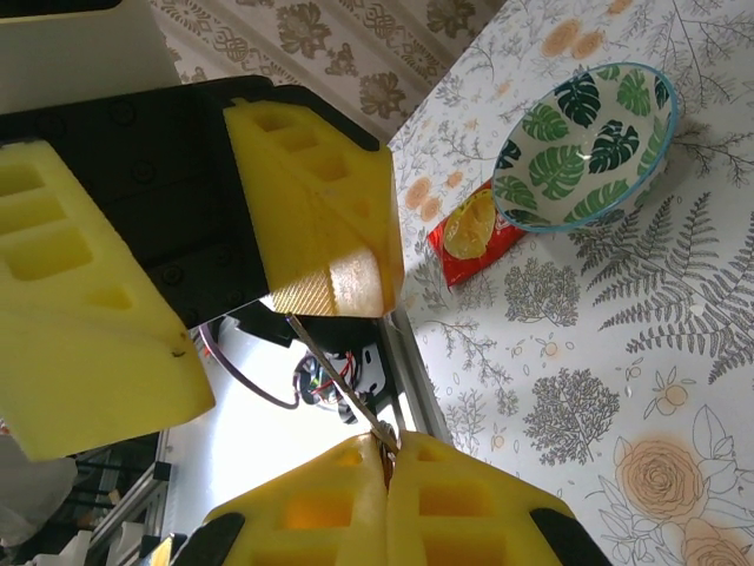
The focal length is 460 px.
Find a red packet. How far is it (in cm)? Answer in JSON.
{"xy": [473, 238], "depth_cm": 39.1}
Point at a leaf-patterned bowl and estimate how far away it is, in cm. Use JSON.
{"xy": [582, 158], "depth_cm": 33.6}
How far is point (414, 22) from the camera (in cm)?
60.6
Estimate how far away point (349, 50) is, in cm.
61.1
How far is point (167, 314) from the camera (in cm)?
6.4
